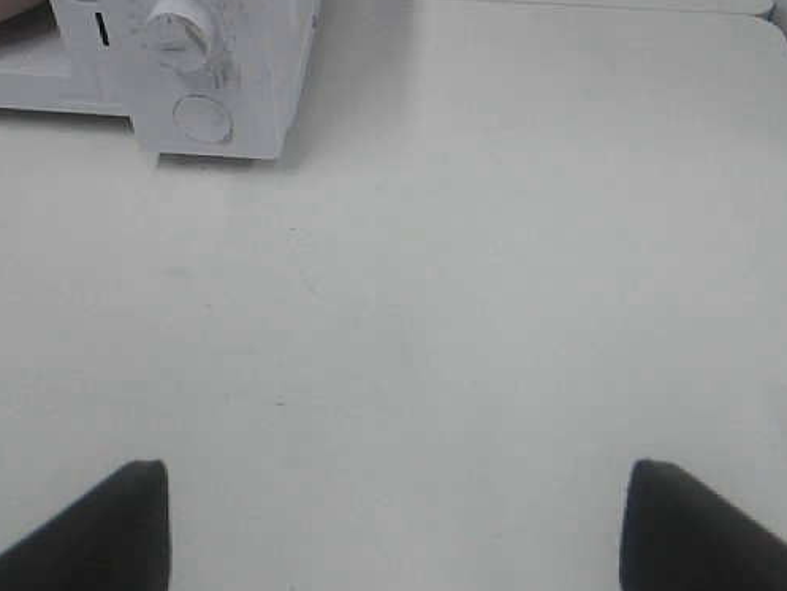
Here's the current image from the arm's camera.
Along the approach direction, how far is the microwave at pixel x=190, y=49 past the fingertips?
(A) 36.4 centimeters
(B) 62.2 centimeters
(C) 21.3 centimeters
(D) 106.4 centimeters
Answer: A
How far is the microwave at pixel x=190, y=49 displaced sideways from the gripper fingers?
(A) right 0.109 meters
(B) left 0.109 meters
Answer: B
